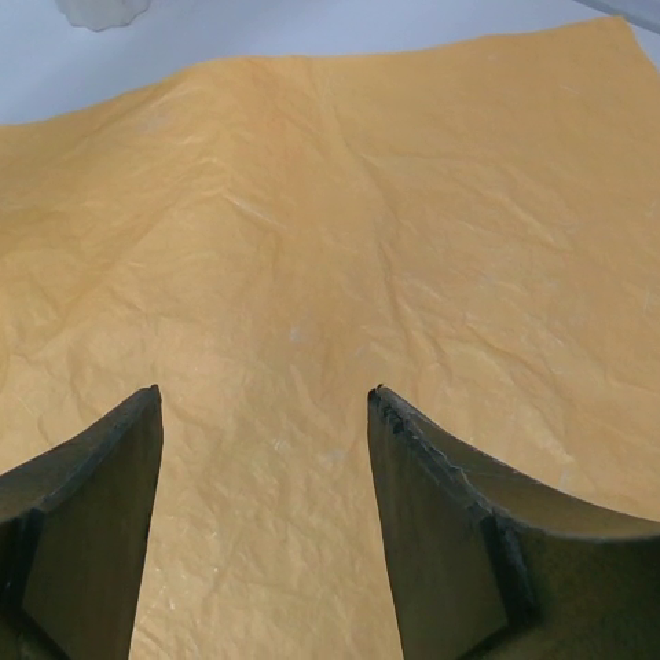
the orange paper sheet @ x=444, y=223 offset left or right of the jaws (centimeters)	right 12.0
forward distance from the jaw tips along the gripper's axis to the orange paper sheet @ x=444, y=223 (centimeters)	22.8
